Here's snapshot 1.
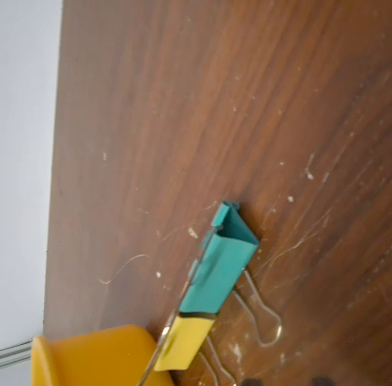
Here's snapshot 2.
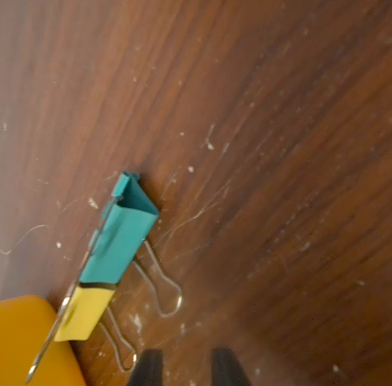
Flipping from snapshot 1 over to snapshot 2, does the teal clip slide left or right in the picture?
left
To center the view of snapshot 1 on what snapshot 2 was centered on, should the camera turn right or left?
right
